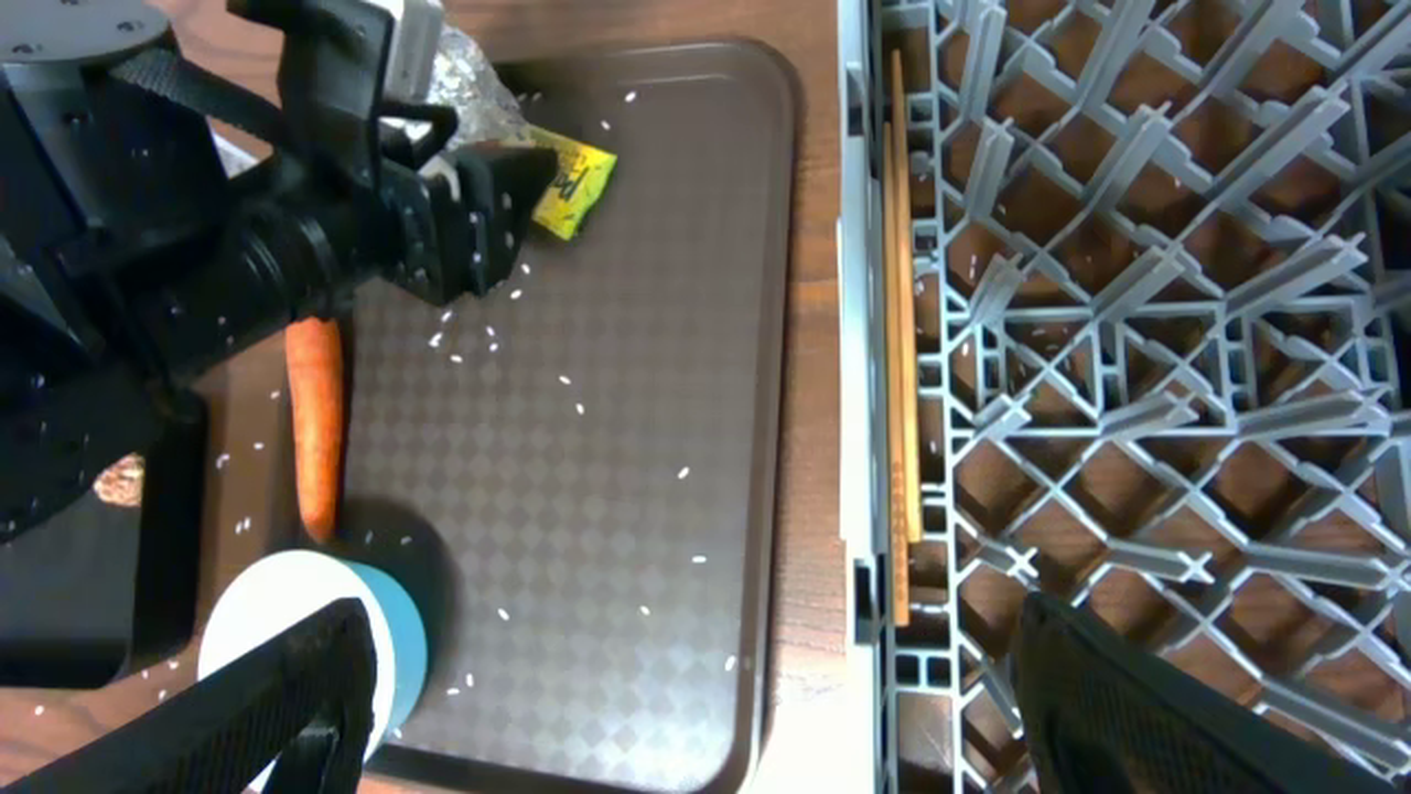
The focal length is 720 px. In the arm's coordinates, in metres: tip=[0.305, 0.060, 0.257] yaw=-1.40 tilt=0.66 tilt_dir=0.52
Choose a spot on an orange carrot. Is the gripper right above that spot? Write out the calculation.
Orange carrot: at (311, 338)
Going straight down, the gripper lands at: (840, 563)
Offset right in the image ≈ -0.295 m
Offset up in the image ≈ 0.123 m
Image right, in the arm's axes = (cos(yaw), sin(yaw)) = (cos(-1.40), sin(-1.40)) = (0.170, -0.985)
Image up, in the arm's axes = (-sin(yaw), cos(yaw)) = (0.985, 0.170)
Move = offset right × image right + offset up × image up = -0.295 × (0.170, -0.985) + 0.123 × (0.985, 0.170) = (0.071, 0.311) m
Goal = tip + move = (0.305, 0.060) + (0.071, 0.311) = (0.376, 0.371) m
Length of the move = √(0.071² + 0.311²) = 0.319 m
Lined up (within 0.02 m)? 0.319 ≥ 0.02, so no
